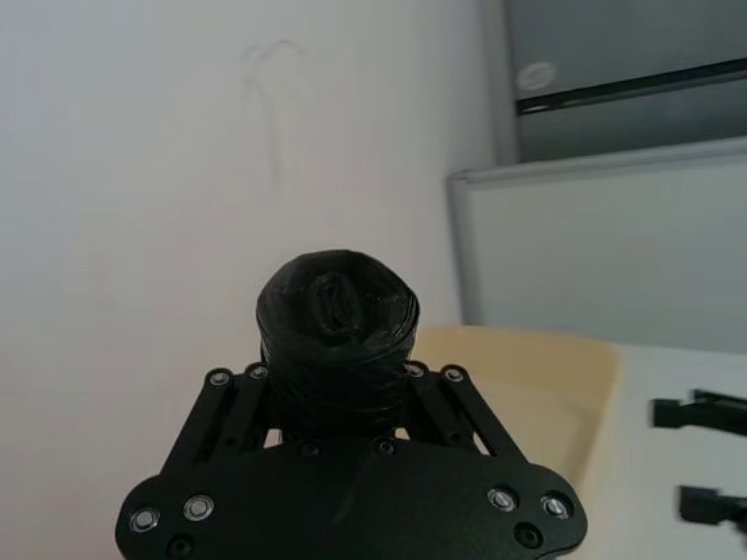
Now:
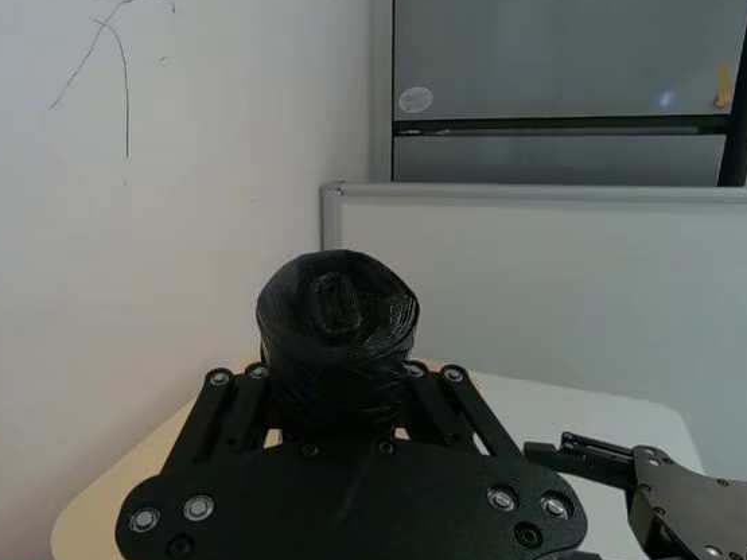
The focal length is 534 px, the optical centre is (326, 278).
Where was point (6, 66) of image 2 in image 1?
[186, 131]
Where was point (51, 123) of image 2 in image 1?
[220, 167]
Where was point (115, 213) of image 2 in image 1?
[272, 230]
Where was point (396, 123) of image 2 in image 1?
[518, 102]
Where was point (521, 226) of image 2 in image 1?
[658, 191]
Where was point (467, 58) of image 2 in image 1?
[586, 24]
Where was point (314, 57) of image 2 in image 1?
[427, 58]
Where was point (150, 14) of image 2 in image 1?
[282, 60]
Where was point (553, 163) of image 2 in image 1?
[697, 116]
